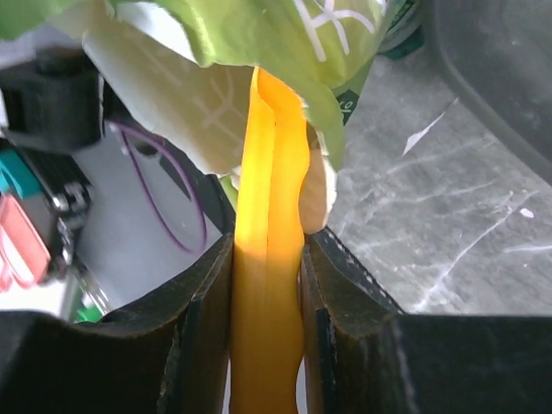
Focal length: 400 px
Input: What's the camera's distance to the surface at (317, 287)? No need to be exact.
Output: 0.09 m
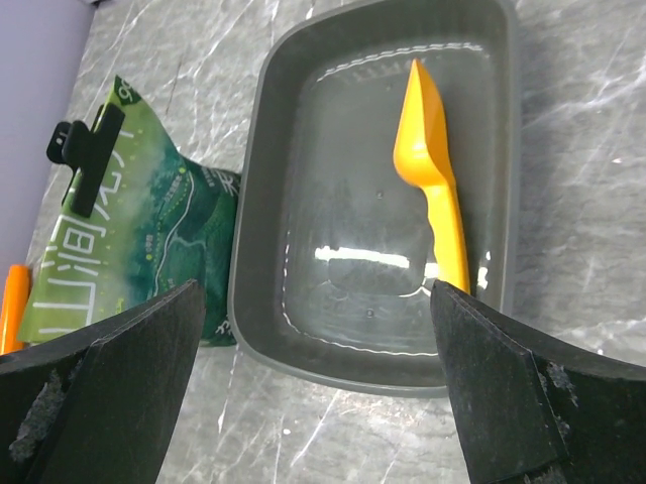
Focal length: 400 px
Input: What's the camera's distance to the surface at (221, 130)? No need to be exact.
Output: 0.53 m
